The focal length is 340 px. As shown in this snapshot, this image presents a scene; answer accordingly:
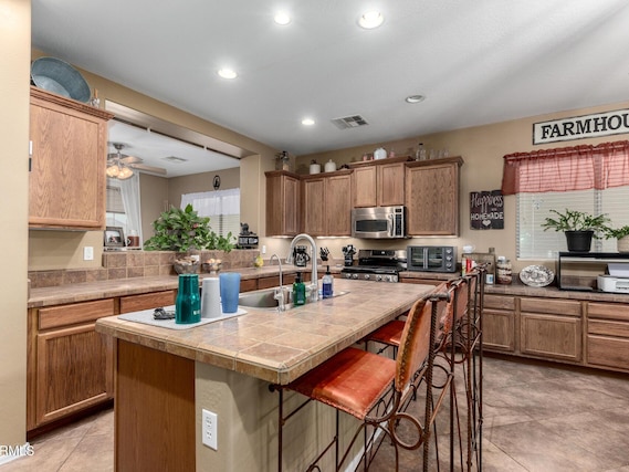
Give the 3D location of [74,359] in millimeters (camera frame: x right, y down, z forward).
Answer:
(-1586, 818, 2191)

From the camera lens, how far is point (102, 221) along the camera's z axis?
265cm

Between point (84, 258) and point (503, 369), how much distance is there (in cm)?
409

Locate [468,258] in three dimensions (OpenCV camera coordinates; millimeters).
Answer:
(1902, 274, 4182)

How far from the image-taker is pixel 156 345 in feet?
3.89

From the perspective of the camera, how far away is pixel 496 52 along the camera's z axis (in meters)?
2.64

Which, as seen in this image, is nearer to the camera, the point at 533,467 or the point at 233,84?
the point at 533,467

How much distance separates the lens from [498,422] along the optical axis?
2411 millimetres

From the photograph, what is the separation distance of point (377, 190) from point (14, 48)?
12.7 ft

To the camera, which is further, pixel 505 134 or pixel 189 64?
pixel 505 134

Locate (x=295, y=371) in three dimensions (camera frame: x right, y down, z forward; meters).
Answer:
(-0.05, 0.39, 0.96)

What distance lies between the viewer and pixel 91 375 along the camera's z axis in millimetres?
2286

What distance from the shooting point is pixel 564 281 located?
375 cm

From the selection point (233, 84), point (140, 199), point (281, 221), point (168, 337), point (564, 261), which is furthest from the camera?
point (140, 199)

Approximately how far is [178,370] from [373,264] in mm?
3906

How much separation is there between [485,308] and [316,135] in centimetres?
306

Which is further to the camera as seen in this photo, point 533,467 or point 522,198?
point 522,198

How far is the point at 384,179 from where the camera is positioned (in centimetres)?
466

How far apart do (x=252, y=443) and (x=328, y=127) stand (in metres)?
3.90

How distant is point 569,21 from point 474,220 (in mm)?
2414

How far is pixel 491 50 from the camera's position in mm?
2605

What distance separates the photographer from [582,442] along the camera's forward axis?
7.17ft

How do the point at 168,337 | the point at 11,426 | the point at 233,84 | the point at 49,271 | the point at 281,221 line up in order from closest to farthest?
the point at 168,337 < the point at 11,426 < the point at 49,271 < the point at 233,84 < the point at 281,221
